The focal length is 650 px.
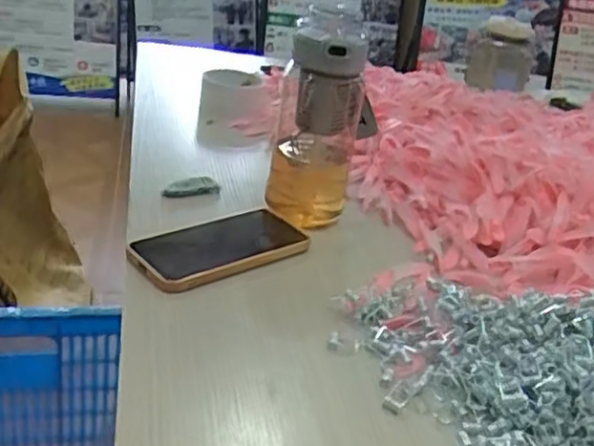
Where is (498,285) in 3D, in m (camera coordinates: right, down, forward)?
(0.186, 0.057, 0.595)

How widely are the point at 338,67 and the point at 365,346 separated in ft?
0.84

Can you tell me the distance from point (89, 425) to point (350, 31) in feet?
2.81

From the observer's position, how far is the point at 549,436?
1.393 ft

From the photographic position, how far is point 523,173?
714 millimetres

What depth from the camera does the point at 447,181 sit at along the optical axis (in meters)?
0.73

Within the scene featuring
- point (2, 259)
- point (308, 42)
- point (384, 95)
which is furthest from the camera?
point (2, 259)

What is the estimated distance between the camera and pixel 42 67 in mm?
2720

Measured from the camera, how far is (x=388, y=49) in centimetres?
273.7

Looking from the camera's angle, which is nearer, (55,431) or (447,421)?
(447,421)

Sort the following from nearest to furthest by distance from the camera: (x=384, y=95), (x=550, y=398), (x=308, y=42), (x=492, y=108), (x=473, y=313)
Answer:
(x=550, y=398) → (x=473, y=313) → (x=308, y=42) → (x=384, y=95) → (x=492, y=108)

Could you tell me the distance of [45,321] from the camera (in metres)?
1.01

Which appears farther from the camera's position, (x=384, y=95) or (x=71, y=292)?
(x=71, y=292)

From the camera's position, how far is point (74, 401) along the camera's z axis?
43.12 inches

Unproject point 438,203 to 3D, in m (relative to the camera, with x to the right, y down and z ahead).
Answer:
(0.153, -0.021, 0.702)

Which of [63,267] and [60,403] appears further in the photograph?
[63,267]

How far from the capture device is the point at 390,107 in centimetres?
89.8

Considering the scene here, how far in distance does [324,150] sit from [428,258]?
0.479 ft

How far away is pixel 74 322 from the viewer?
102.4 cm

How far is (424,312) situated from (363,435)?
0.431ft

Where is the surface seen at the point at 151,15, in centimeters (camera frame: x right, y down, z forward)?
(-60.4, -86.1, 272.8)

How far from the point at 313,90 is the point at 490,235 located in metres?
0.23

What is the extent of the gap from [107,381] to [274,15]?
191.1cm
